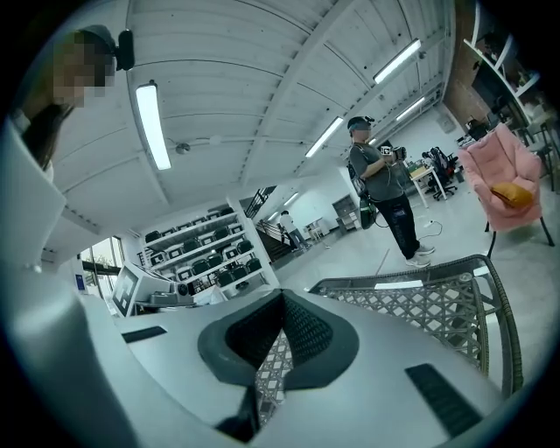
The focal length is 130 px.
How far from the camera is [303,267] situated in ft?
11.636

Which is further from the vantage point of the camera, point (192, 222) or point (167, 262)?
point (192, 222)

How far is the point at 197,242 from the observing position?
7.388ft

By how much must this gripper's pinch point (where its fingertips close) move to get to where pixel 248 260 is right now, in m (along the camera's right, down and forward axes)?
(-0.739, 0.758, 2.768)

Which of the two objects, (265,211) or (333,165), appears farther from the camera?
(265,211)

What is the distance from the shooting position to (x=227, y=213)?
9.067ft

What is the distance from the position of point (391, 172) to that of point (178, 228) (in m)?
3.362

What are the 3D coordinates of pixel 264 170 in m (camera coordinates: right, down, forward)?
(-0.503, -1.573, 3.651)

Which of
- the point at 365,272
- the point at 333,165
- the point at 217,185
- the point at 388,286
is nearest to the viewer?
the point at 388,286

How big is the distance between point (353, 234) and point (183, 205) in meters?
4.924

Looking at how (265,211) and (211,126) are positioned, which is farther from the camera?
(265,211)

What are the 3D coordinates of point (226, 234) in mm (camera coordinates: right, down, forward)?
(-1147, 199, 2588)

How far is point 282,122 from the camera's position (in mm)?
2275

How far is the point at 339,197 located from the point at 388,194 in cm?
366.9

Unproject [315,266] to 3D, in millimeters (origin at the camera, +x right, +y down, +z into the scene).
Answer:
(823, 1039, 3124)

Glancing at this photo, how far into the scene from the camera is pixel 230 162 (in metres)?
2.715

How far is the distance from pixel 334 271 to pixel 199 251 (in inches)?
100.87

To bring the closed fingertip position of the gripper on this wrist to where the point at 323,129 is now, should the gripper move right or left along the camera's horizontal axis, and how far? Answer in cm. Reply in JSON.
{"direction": "right", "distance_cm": 107.7}

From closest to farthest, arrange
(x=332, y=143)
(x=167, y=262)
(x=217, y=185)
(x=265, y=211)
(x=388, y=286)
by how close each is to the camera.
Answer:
(x=388, y=286)
(x=167, y=262)
(x=217, y=185)
(x=332, y=143)
(x=265, y=211)

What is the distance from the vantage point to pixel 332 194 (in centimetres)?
457.6

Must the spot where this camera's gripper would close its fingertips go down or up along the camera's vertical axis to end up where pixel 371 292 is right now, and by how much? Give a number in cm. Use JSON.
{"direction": "down", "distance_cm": 16.8}

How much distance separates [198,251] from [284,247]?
357.9 cm

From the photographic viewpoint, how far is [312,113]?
2273mm

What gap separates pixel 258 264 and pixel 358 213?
12.190 feet

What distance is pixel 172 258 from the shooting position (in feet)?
6.354

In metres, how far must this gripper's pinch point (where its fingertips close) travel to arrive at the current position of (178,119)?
2.406

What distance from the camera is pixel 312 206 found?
5055 millimetres
